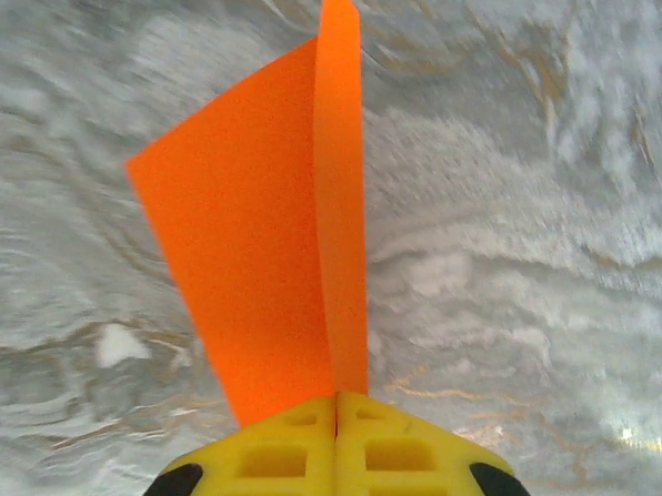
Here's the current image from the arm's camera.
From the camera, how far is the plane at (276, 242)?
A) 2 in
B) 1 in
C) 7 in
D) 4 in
C

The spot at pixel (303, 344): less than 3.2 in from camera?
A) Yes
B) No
B

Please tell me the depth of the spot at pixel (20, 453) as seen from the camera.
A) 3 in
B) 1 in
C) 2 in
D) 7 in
D

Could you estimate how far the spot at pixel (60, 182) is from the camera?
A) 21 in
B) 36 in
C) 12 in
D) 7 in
D

